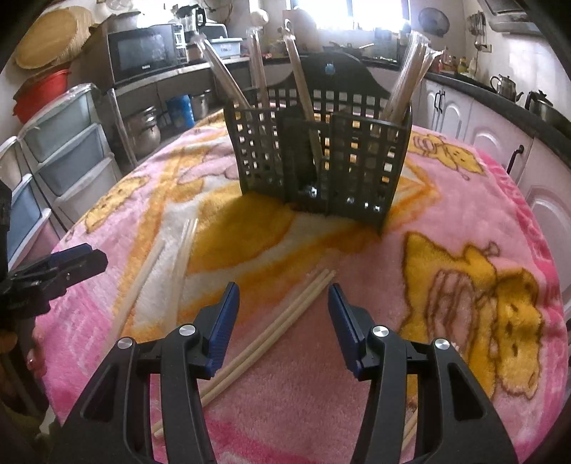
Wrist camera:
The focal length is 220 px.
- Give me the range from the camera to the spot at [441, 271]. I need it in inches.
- That's 6.3 inches.
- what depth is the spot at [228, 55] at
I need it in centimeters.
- The spot at [228, 55] sits about 110.5 centimeters away.
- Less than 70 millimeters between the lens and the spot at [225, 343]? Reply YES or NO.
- NO
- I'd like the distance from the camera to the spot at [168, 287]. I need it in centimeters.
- Roughly 17.6 centimeters.
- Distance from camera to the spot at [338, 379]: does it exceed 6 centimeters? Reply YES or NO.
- YES
